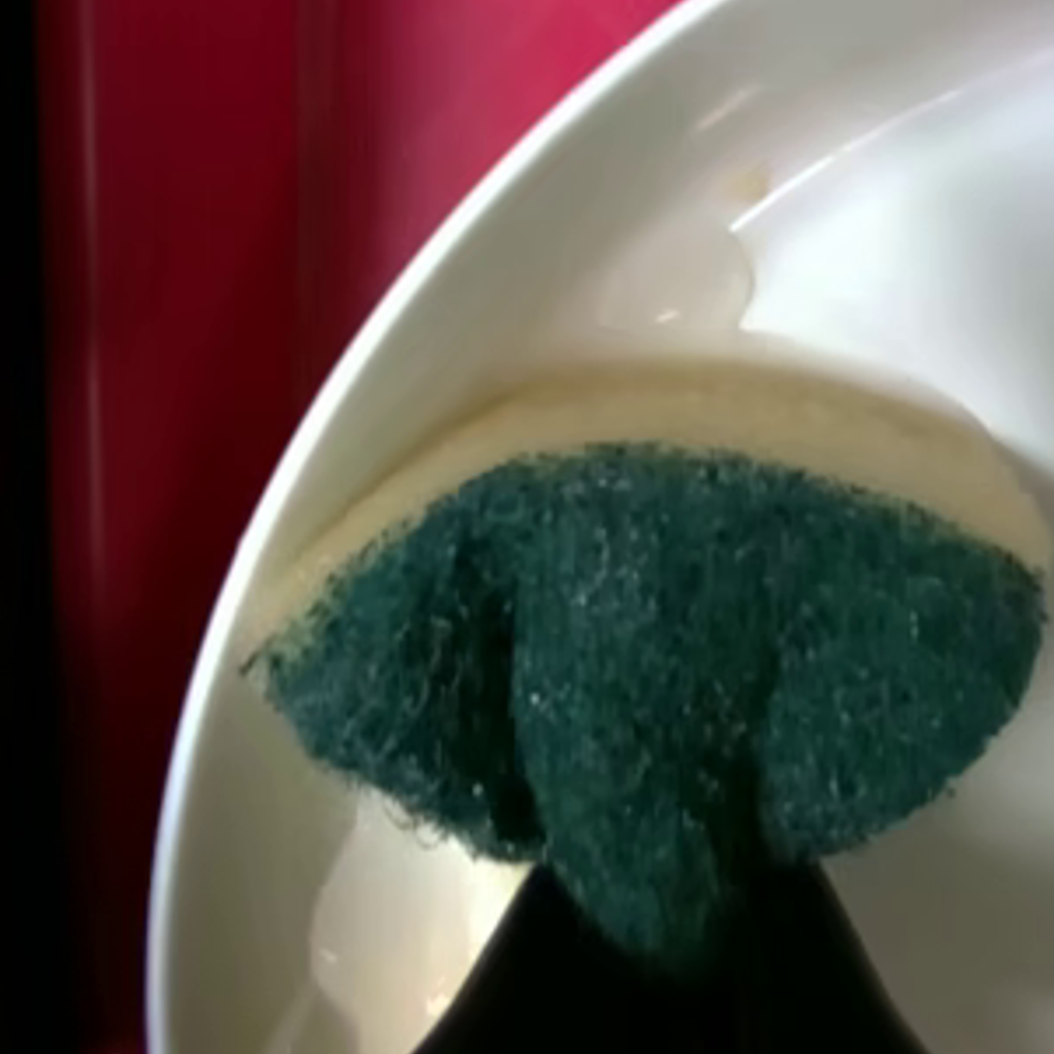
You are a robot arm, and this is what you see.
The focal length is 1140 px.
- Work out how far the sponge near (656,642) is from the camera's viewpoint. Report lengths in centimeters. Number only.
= 7.6
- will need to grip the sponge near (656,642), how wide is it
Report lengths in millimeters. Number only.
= 51
